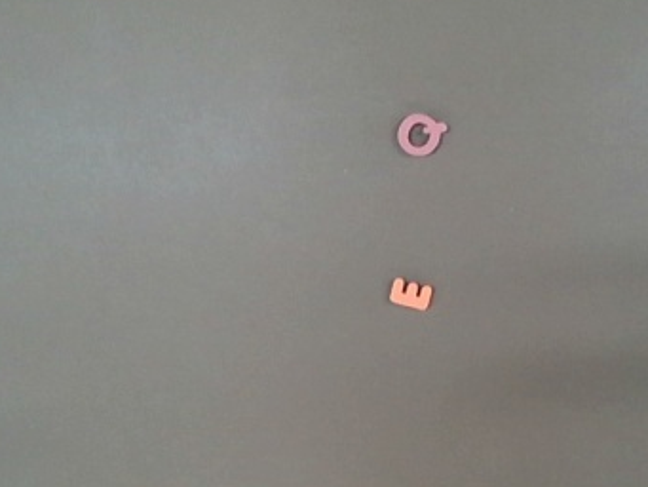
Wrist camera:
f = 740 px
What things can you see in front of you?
Two letter-shaped pieces on a grey surface
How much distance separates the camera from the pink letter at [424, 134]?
Estimated at 59.1 centimetres.
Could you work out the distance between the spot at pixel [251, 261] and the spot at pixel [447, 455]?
Somewhere around 23.3 centimetres.
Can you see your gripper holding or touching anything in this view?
No, no gripper is visible and nothing is seen being held
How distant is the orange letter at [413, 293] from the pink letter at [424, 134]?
Approximately 12.8 centimetres.
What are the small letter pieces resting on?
A plain grey surface
